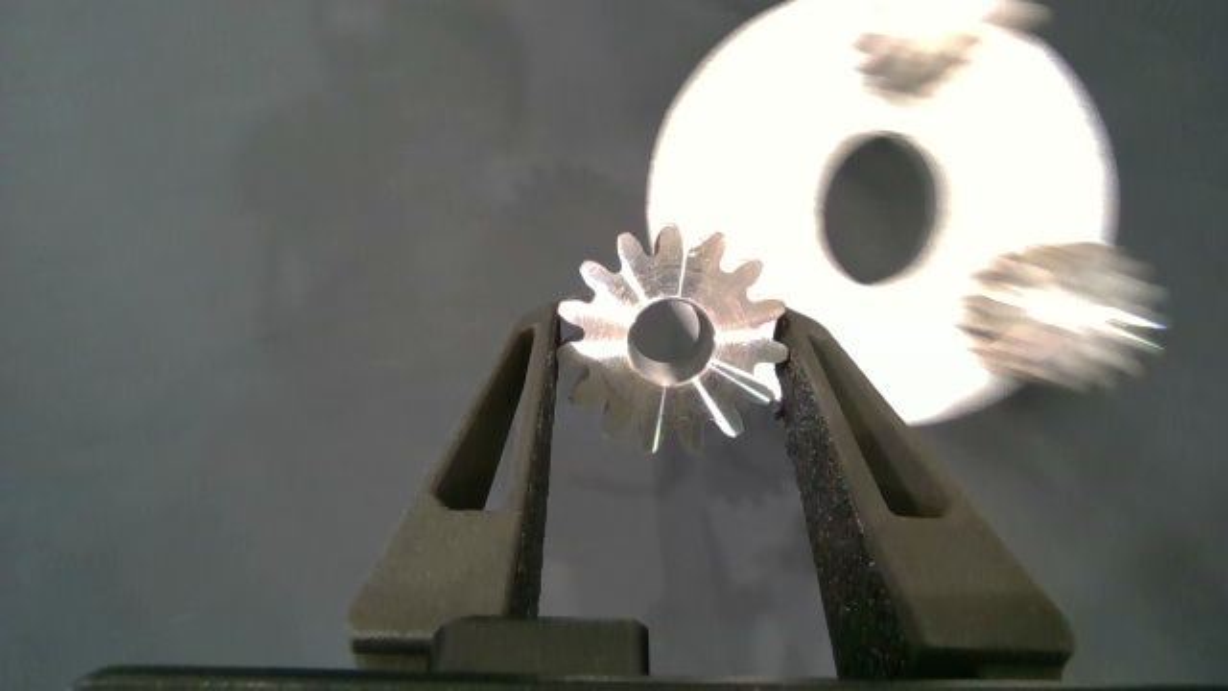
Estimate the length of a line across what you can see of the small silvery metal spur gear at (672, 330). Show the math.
Physical span ≈ 3.7 cm
Edge pixels: (668, 227), (676, 432)
Apparent span = √((676 − 668)² + (432 − 227)²) = 205 px
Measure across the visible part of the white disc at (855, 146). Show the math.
Physical span ≈ 11.4 cm
Edge pixels: (716, 48), (1004, 252)
Apparent span = √((1004 − 716)² + (252 − 48)²) = 353 px
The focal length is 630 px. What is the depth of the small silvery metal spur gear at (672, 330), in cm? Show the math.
Distance from the camera = focal length × physical span ÷ apparent span = 630 × 3.7 ÷ 205 = 11.4 cm
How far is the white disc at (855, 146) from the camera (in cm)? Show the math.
Distance from the camera = focal length × physical span ÷ apparent span = 630 × 11.4 ÷ 353 = 20.3 cm
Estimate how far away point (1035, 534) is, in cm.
21.7
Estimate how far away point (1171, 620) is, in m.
0.22
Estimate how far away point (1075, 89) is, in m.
0.20
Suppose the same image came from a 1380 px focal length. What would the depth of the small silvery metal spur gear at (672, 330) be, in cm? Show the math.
Distance from the camera = focal length × physical span ÷ apparent span = 1380 × 3.7 ÷ 205 = 24.9 cm
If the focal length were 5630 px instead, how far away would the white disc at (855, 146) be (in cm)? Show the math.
Distance from the camera = focal length × physical span ÷ apparent span = 5630 × 11.4 ÷ 353 = 181.8 cm
